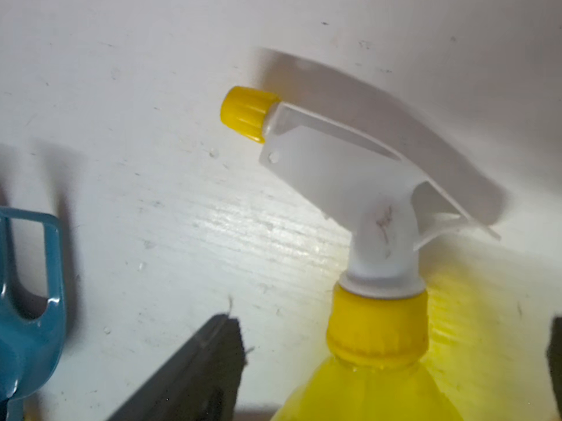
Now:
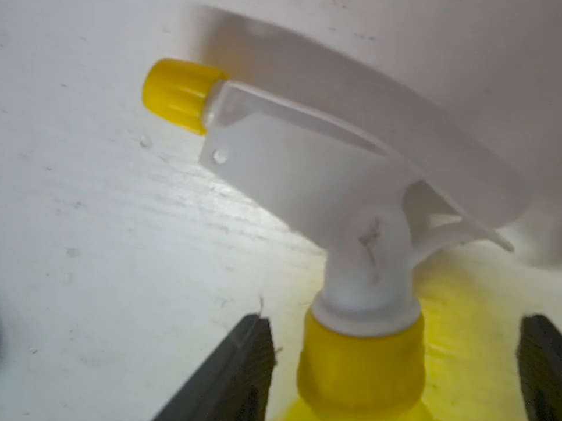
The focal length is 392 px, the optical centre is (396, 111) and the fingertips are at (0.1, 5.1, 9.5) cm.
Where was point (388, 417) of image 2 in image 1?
[397, 363]
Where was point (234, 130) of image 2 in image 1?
[285, 138]
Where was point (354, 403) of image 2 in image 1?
[369, 350]
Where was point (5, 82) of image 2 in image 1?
[113, 106]
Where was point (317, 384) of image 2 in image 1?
[341, 337]
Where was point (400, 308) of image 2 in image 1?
[408, 279]
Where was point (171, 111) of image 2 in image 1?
[240, 124]
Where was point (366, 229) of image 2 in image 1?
[381, 215]
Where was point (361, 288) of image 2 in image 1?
[377, 260]
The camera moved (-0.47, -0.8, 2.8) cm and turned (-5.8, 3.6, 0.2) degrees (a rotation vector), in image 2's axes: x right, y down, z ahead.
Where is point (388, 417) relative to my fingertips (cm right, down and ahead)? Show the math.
In image 1: (397, 363)
Lens distortion: small
Without the rotation = (397, 363) rotated by (5.8, -3.6, -0.2) degrees = (374, 311)
Shift in y = 311 - 417 = -106 px
Pixels from centre = 311 - 111 = 200 px
Depth = (focal length * move down - pixels from centre * move ahead) / shift = (392 * (-0.8) - 200 * 2.8) / (-106) = (-313.6 - 560) / (-106) = -873.6 / (-106) = 8.2 cm
Right of the camera ≈ -0.2 cm
Down from the camera ≈ 6.0 cm
Offset = (right, down, depth) - fingertips = (-0.2, 6.0, 8.2) - (0.1, 5.1, 9.5) = (-0.3, 0.9, -1.3) cm
If I closed now, would that point be between the fingertips? yes
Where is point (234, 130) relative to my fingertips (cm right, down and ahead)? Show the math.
In image 1: (285, 138)
Lens distortion: small
Without the rotation = (285, 138) rotated by (5.8, -3.6, -0.2) degrees = (258, 99)
Shift in y = 99 - 130 = -31 px
Pixels from centre = 99 - 111 = -12 px
Depth = (focal length * move down - pixels from centre * move ahead) / shift = (392 * (-0.8) - (-12) * 2.8) / (-31) = (-313.6 - (-33.6)) / (-31) = -280 / (-31) = 9.0 cm
Right of the camera = (x - centre x) * depth / focal length = (234 - 396) * 9.0 / 392 = -3.7 cm
Down from the camera = (y - centre y) * depth / focal length = (130 - 111) * 9.0 / 392 = 0.4 cm
Offset = (right, down, depth) - fingertips = (-3.7, 0.4, 9.0) - (0.1, 5.1, 9.5) = (-3.8, -4.7, -0.5) cm
If I closed now, would that point be between the fingertips? no
